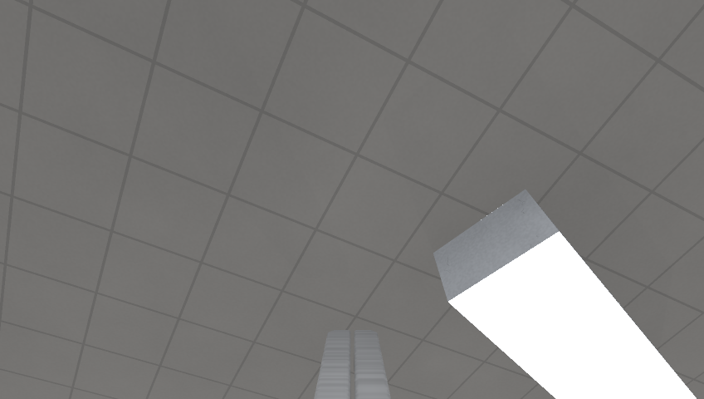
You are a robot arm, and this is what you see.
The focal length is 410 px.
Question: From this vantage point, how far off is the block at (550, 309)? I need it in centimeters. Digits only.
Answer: 10.3

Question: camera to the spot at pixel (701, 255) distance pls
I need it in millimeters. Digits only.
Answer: 120

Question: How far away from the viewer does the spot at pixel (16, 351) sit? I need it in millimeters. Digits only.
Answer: 137

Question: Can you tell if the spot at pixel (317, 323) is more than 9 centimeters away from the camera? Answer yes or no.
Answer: yes

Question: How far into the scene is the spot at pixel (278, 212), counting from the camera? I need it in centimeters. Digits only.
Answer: 11.1

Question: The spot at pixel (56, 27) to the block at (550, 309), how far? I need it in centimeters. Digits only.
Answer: 13.2

